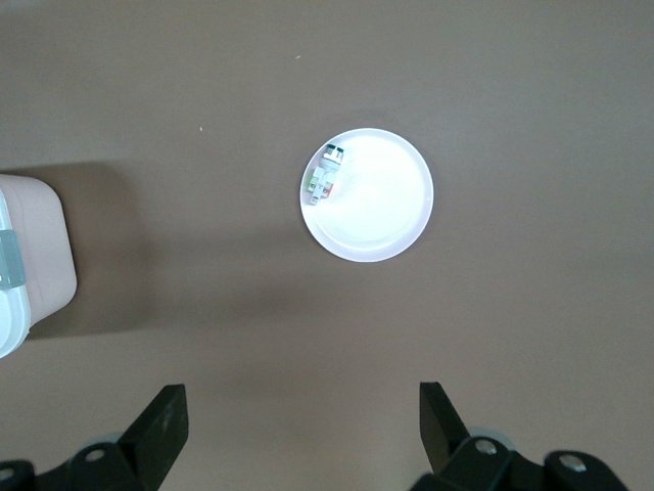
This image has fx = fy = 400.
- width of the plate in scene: 186 millimetres
